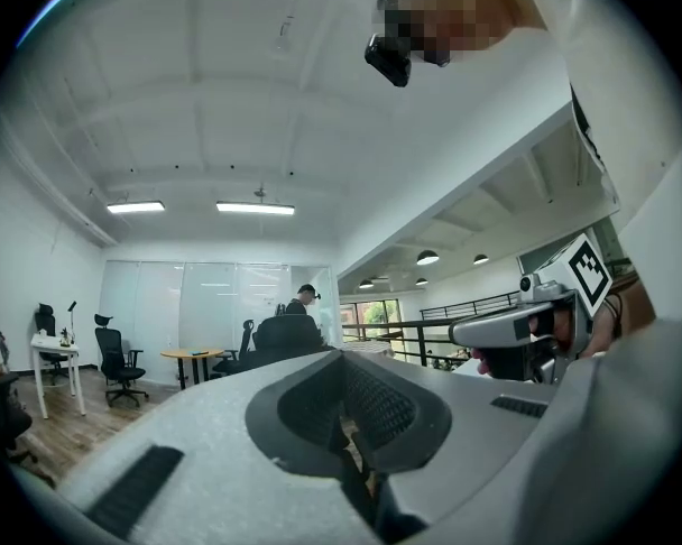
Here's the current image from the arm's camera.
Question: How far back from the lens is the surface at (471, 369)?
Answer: It's roughly 2.4 ft from the lens.

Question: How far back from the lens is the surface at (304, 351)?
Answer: It's roughly 2.9 ft from the lens.

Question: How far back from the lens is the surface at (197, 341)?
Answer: It's roughly 8.4 ft from the lens.

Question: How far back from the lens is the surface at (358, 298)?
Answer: It's roughly 26.5 ft from the lens.

